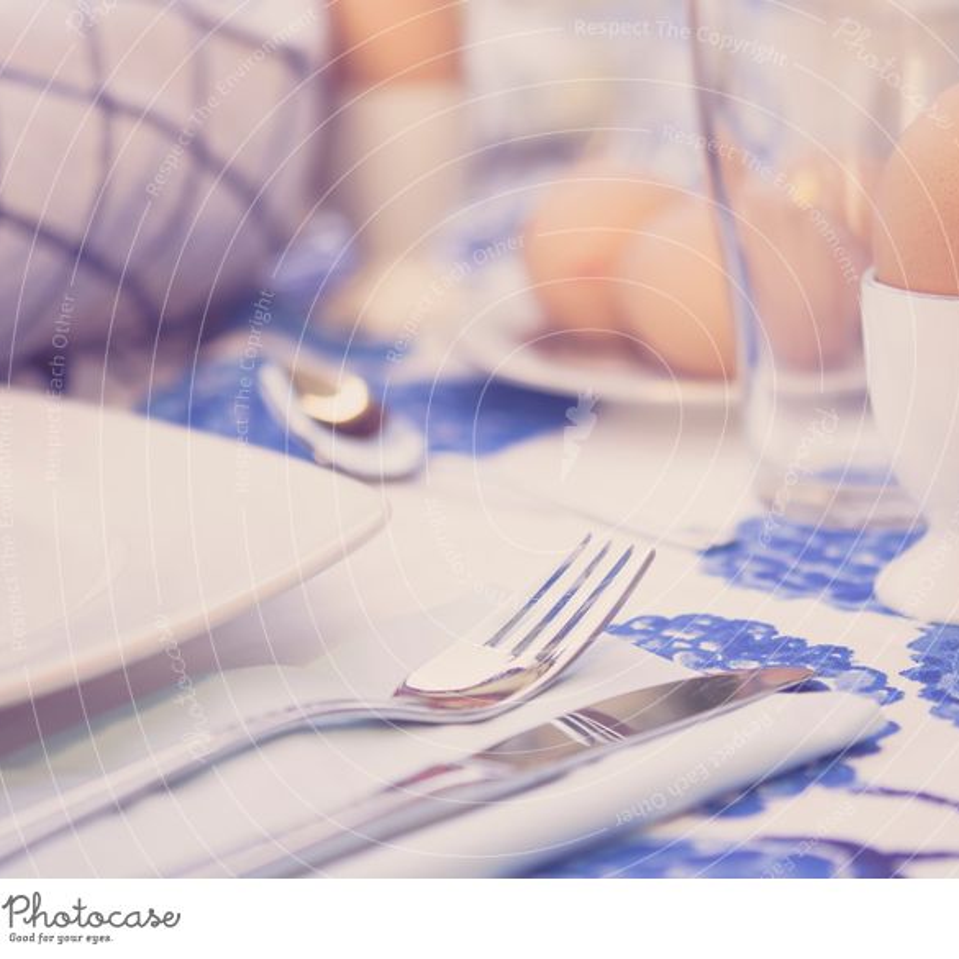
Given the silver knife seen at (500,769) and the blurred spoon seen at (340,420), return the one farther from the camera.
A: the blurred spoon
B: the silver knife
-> A
